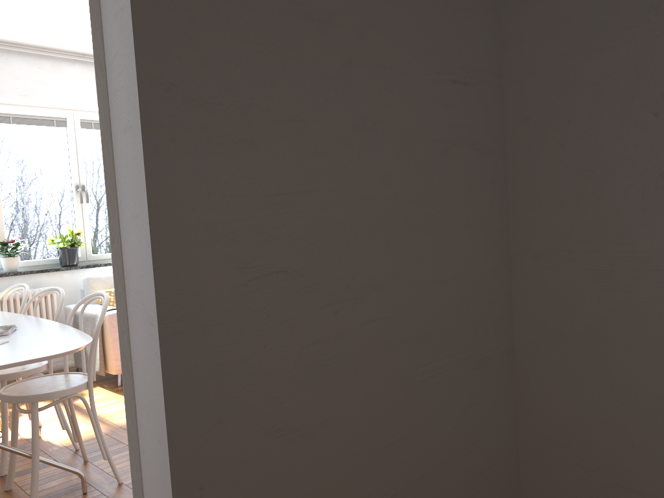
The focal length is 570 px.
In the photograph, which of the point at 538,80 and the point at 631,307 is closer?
the point at 631,307

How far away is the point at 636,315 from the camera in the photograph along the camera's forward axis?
56.6 inches

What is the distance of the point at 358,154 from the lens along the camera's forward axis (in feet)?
3.98

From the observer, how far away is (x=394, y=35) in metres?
1.29

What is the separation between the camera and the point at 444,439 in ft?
4.71

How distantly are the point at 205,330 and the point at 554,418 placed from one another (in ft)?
3.66

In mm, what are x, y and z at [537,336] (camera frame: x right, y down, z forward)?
(584, 221, 1630)

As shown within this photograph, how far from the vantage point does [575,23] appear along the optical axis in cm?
148

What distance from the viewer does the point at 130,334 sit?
97 cm

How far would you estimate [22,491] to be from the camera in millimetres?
2777

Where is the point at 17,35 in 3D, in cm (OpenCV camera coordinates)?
(-261, -186, 478)

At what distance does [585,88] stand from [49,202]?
522 centimetres

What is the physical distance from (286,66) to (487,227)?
767 mm

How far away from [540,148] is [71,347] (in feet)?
6.14

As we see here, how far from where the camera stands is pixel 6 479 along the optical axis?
115 inches

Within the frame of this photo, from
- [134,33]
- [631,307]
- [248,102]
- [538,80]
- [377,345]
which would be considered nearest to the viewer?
[134,33]

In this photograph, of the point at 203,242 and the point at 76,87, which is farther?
the point at 76,87

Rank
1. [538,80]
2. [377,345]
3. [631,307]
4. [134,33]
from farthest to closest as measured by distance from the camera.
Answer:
[538,80] → [631,307] → [377,345] → [134,33]

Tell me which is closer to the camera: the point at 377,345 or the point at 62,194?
the point at 377,345

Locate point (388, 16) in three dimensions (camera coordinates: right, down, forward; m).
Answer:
(0.13, -0.54, 1.28)

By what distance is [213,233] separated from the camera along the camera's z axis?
0.96m

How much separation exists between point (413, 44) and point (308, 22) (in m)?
0.33

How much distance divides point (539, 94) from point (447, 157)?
354mm
